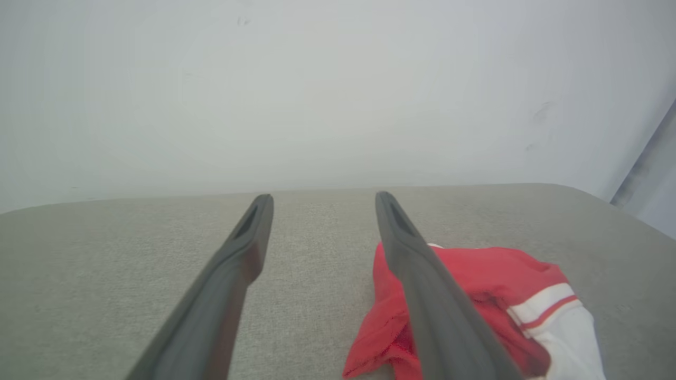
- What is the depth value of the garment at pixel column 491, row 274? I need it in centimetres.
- 18.1 cm
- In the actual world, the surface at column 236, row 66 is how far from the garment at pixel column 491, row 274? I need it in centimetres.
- 50.7 cm
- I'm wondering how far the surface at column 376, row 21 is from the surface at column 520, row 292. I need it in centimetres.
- 50.2 cm
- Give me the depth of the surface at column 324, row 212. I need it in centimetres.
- 37.6 cm
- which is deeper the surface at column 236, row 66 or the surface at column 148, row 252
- The surface at column 236, row 66
